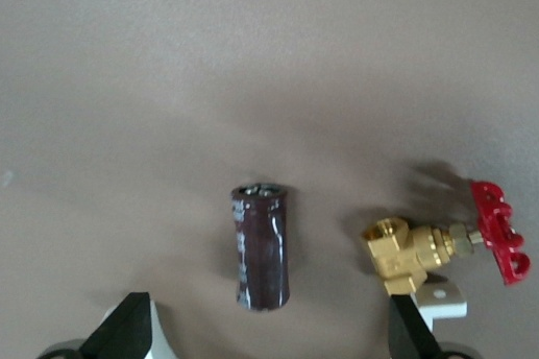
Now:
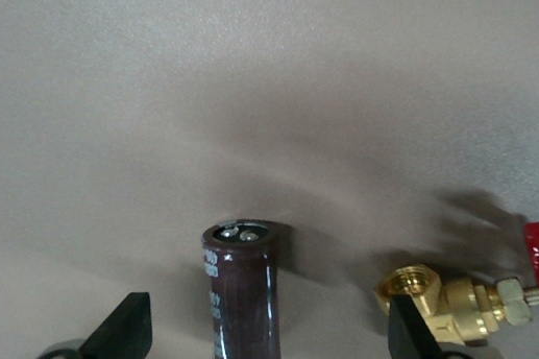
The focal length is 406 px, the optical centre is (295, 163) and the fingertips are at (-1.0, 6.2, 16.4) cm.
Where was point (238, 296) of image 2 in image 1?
[258, 235]
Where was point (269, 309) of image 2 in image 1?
[280, 247]
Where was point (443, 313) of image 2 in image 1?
[409, 249]
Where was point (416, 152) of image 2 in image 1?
[391, 132]
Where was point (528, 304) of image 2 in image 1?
[471, 242]
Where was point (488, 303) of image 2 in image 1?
[442, 241]
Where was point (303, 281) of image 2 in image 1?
[306, 230]
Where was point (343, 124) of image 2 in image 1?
[336, 111]
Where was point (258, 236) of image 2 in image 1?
[272, 192]
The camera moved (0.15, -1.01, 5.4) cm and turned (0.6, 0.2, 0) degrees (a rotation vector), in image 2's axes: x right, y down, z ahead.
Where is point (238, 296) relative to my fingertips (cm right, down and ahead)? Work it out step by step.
In image 1: (258, 235)
Lens distortion: small
Corrected for the turn = (258, 235) rotated by (-0.6, -0.2, 0) degrees = (256, 239)
Shift in y = 239 - 296 = -57 px
Pixels from centre = 239 - 163 = 76 px
Depth = (focal length · move down - pixels from centre · move ahead) / shift = (406 · (-1.01) - 76 · 5.4) / (-57) = (-410.06 - 410.4) / (-57) = -820.46 / (-57) = 14.4 cm
Right of the camera = (x - centre x) · depth / focal length = (238 - 295) · 14.4 / 406 = -2.0 cm
Down from the camera = (y - centre y) · depth / focal length = (296 - 163) · 14.4 / 406 = 4.7 cm
Offset = (right, down, depth) - fingertips = (-2.0, 4.7, 14.4) - (-1.0, 6.2, 16.4) = (-1.0, -1.5, -2.0) cm
If I closed now, would that point be between the fingertips? maybe
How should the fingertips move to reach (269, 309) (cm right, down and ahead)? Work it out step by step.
In image 1: (280, 247)
Lens distortion: small
Corrected for the turn = (280, 247) rotated by (-0.6, -0.2, 0) degrees = (279, 251)
Shift in y = 251 - 309 = -58 px
Pixels from centre = 251 - 163 = 88 px
Depth = (focal length · move down - pixels from centre · move ahead) / shift = (406 · (-1.01) - 88 · 5.4) / (-58) = (-410.06 - 475.2) / (-58) = -885.26 / (-58) = 15.3 cm
Right of the camera = (x - centre x) · depth / focal length = (269 - 295) · 15.3 / 406 = -1.0 cm
Down from the camera = (y - centre y) · depth / focal length = (309 - 163) · 15.3 / 406 = 5.5 cm
Offset = (right, down, depth) - fingertips = (-1.0, 5.5, 15.3) - (-1.0, 6.2, 16.4) = (0.0, -0.7, -1.1) cm
If I closed now, would that point be between the fingertips? yes
